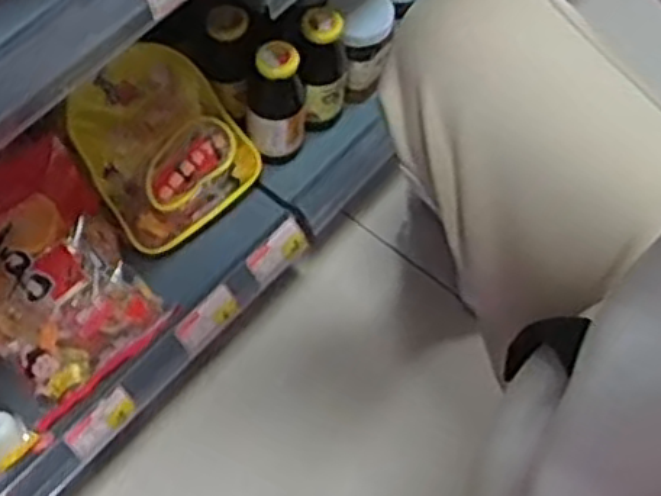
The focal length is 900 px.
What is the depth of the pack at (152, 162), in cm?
87.1
